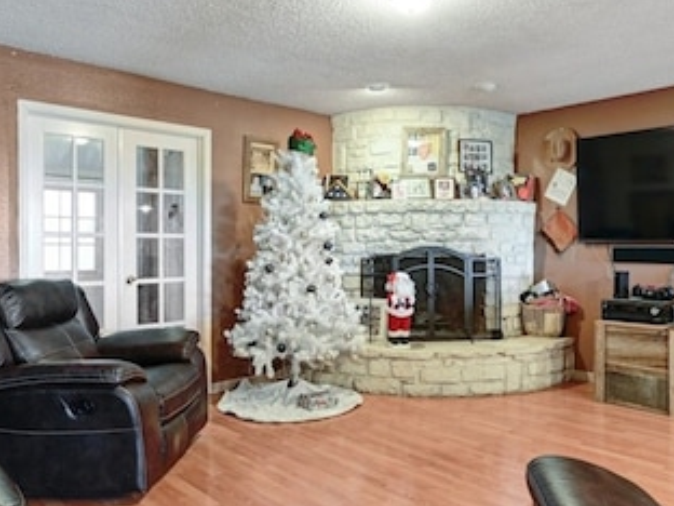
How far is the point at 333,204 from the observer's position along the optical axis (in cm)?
507

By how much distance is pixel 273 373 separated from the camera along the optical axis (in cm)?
456

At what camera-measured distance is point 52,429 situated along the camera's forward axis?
2.70 metres

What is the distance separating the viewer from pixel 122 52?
3.69m

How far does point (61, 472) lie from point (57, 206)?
1.86 m

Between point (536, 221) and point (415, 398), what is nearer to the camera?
point (415, 398)

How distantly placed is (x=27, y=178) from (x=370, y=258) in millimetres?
2671

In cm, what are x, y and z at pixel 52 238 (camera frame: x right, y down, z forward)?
(-185, -10, 387)

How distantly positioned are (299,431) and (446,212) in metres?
2.27

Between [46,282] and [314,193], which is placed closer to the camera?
[46,282]

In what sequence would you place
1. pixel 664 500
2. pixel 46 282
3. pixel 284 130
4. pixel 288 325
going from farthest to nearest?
pixel 284 130
pixel 288 325
pixel 46 282
pixel 664 500

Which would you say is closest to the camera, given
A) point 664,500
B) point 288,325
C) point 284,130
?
point 664,500

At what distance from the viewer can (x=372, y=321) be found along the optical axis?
494 centimetres

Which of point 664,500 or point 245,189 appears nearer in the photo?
point 664,500

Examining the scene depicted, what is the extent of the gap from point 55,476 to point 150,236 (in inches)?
79.7

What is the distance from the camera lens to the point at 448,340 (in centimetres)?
492

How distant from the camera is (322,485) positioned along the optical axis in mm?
2823

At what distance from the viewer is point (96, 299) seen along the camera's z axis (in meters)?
4.11

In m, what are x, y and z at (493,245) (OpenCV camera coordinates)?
(1.35, -0.07, 4.95)

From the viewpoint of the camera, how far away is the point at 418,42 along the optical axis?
343 cm

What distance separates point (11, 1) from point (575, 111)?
417 cm

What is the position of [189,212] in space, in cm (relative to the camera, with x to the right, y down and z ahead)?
(-114, -31, 455)

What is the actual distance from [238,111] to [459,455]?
3.12 metres
